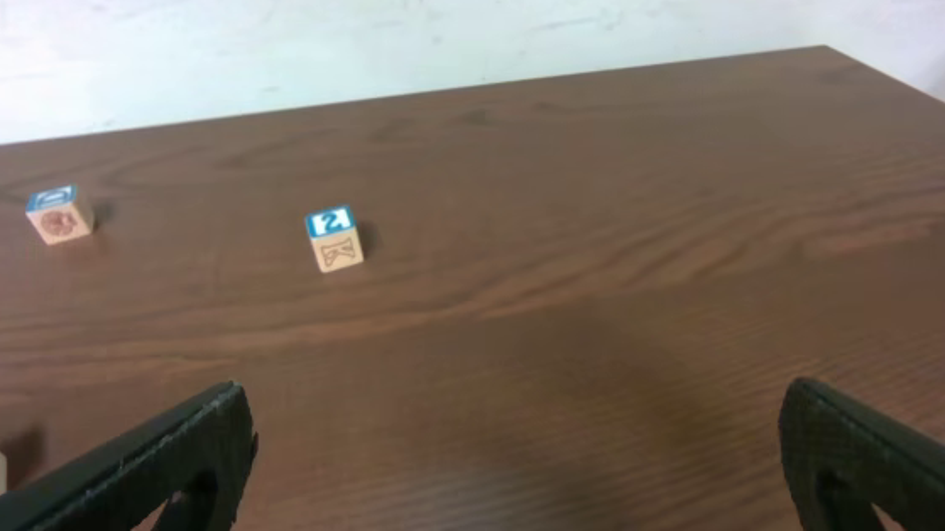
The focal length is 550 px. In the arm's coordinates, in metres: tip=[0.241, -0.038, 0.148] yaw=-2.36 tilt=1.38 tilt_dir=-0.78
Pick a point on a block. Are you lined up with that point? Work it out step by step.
Block: at (60, 208)
Spot straight below the gripper: below the picture
Offset right in the picture ≈ -0.336 m
Offset up in the picture ≈ 0.270 m
Picture right, in the arm's axes = (cos(yaw), sin(yaw)) = (cos(-2.36), sin(-2.36)) = (-0.710, -0.704)
Picture up, in the arm's axes = (-sin(yaw), cos(yaw)) = (0.704, -0.710)
Move = offset right · picture right + offset up · picture up = -0.336 · (-0.710, -0.704) + 0.270 · (0.704, -0.710) = (0.429, 0.045) m
Target = tip + move = (0.241, -0.038) + (0.429, 0.045) = (0.670, 0.007) m
Distance to move = √(0.429² + 0.045²) = 0.431 m
Lined up (within 0.02 m)? 0.431 ≥ 0.02, so no
